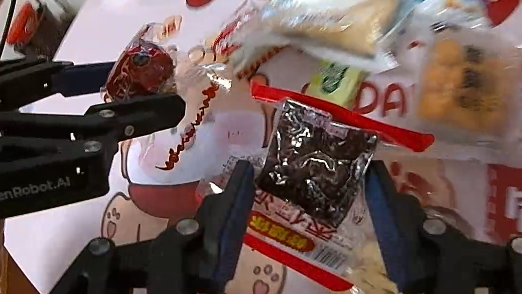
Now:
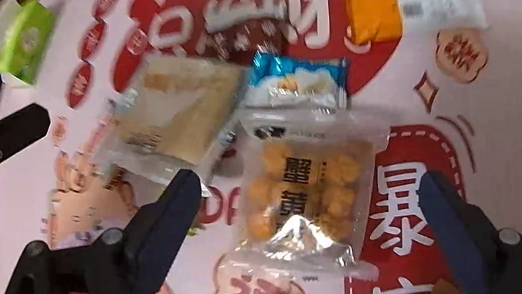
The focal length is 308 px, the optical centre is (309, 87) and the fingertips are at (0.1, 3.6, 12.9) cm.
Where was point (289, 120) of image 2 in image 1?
[460, 23]
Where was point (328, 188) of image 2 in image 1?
[497, 74]
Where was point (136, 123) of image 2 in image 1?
[303, 9]
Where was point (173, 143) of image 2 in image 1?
[351, 26]
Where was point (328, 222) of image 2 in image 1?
[496, 102]
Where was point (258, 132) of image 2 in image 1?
[435, 27]
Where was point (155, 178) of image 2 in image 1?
[328, 53]
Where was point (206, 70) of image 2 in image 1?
out of view
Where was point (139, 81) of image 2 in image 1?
out of view
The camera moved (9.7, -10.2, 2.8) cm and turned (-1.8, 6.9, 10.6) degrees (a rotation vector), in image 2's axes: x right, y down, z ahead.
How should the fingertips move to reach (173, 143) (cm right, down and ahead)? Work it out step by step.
Match in image 1: (351, 26)
Lens distortion: large, but it mostly cancels out here
With the camera's turn undone = (351, 26) rotated by (1.8, -6.9, -10.6) degrees = (301, 13)
Disparity in y = 13 - 143 = -130 px
Pixels from centre = 13 - 87 = -74 px
Depth = (focal length × move down - pixels from centre × move ahead) / disparity = (308 × (-10.2) - (-74) × 2.8) / (-130) = (-3141.6 - (-207.2)) / (-130) = -2934.4 / (-130) = 22.6 cm
Right of the camera ≈ -10.8 cm
Down from the camera ≈ 4.5 cm
Offset = (right, down, depth) - fingertips = (-10.8, 4.5, 22.6) - (0.1, 3.6, 12.9) = (-10.9, 0.9, 9.7) cm
If I closed now, would that point be between the fingertips? no
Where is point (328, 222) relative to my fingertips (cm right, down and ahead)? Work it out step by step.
Match in image 1: (496, 102)
Lens distortion: too large to triangulate
Depth ≈ 17.4 cm
Right of the camera ≈ 1.1 cm
Down from the camera ≈ 8.2 cm
Offset = (right, down, depth) - fingertips = (1.1, 8.2, 17.4) - (0.1, 3.6, 12.9) = (1.0, 4.6, 4.5) cm
If I closed now, would that point be between the fingertips? no
